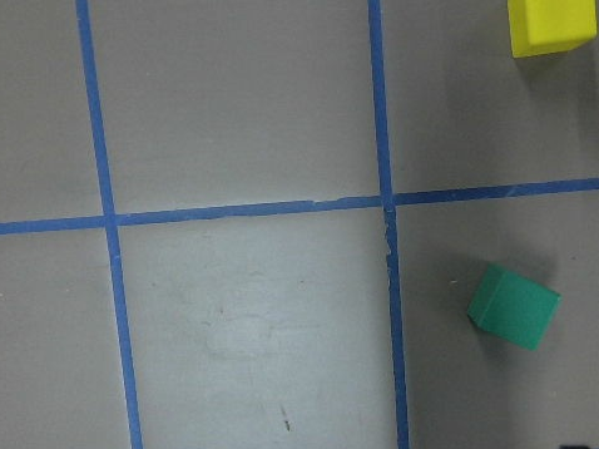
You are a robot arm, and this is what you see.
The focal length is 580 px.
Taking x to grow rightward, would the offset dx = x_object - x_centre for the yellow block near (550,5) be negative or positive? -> Positive
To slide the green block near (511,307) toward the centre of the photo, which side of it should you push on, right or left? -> Right
